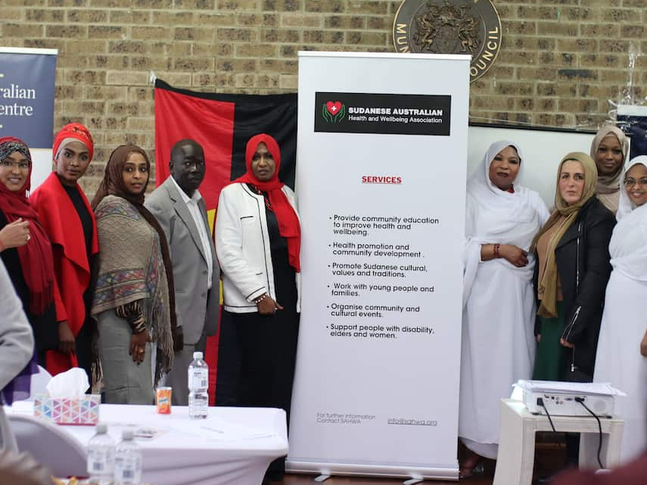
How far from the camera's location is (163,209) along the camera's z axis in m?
4.27

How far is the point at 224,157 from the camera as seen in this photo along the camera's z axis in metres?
5.25

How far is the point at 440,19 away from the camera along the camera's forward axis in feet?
18.5

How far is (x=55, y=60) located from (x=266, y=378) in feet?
7.18

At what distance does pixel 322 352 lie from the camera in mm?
4582

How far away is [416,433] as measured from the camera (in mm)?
4545

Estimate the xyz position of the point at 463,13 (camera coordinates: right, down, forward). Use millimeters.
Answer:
(905, -1477, 5615)

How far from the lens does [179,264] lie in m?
4.30

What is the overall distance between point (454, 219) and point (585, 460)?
1414 mm

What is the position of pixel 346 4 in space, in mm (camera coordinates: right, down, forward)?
(154, -1556, 5721)

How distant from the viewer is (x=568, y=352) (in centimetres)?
462

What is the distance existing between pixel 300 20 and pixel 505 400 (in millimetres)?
3122

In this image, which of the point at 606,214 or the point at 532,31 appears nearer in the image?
the point at 606,214

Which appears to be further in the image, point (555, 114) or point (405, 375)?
point (555, 114)

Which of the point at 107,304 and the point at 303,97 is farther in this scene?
the point at 303,97

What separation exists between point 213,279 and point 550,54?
8.97ft

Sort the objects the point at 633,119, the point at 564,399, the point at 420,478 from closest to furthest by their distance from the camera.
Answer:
the point at 564,399, the point at 420,478, the point at 633,119

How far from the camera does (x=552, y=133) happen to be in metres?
5.09

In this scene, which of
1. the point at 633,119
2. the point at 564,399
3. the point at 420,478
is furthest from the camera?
the point at 633,119

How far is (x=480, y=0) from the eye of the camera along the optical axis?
5619 mm

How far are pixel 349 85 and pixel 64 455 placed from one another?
2802 millimetres

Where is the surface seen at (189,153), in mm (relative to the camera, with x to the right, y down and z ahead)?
(-665, -441, 4399)

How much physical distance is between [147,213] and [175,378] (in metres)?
0.84
